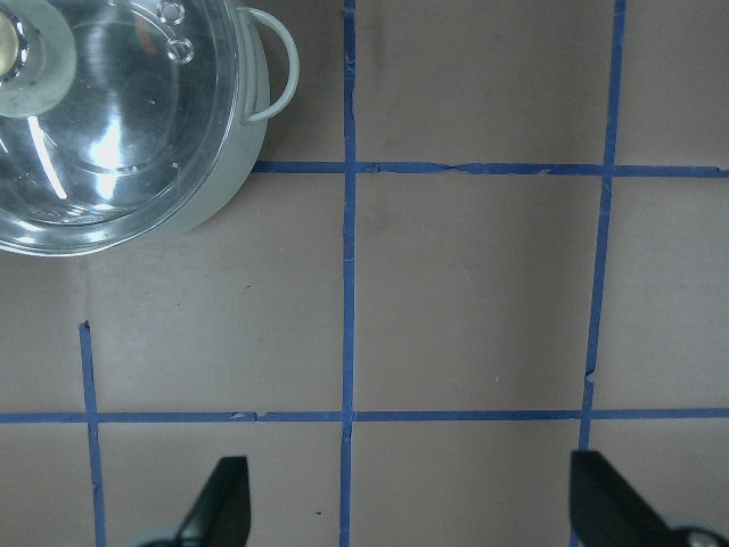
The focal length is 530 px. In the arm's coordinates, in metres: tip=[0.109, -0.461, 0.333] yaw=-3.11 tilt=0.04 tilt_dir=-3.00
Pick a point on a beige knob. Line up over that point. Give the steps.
Beige knob: pixel (8, 37)
Going straight down, the gripper lands at: (367, 296)
Gap right in the image ≈ -0.189 m
Gap up in the image ≈ 0.170 m
Image right, in the arm's axes = (cos(yaw), sin(yaw)) = (cos(-3.11), sin(-3.11)) = (-1.000, -0.032)
Image up, in the arm's axes = (-sin(yaw), cos(yaw)) = (0.032, -1.000)
Move = gap right × image right + gap up × image up = -0.189 × (-1.000, -0.032) + 0.170 × (0.032, -1.000) = (0.194, -0.164) m
Target = tip + move = (0.109, -0.461) + (0.194, -0.164) = (0.303, -0.625) m
Length of the move = √(0.194² + (-0.164)²) = 0.254 m
Lined up before moving (within 0.02 m)? 0.254 ≥ 0.02, so no
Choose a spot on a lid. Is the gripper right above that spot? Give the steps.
Lid: pixel (120, 88)
Going straight down, the gripper lands at: (367, 296)
Gap right in the image ≈ -0.195 m
Gap up in the image ≈ 0.179 m
Image right, in the arm's axes = (cos(yaw), sin(yaw)) = (cos(-3.11), sin(-3.11)) = (-1.000, -0.032)
Image up, in the arm's axes = (-sin(yaw), cos(yaw)) = (0.032, -1.000)
Move = gap right × image right + gap up × image up = -0.195 × (-1.000, -0.032) + 0.179 × (0.032, -1.000) = (0.201, -0.173) m
Target = tip + move = (0.109, -0.461) + (0.201, -0.173) = (0.310, -0.634) m
Length of the move = √(0.201² + (-0.173)²) = 0.265 m
Lined up (within 0.02 m)? 0.265 ≥ 0.02, so no
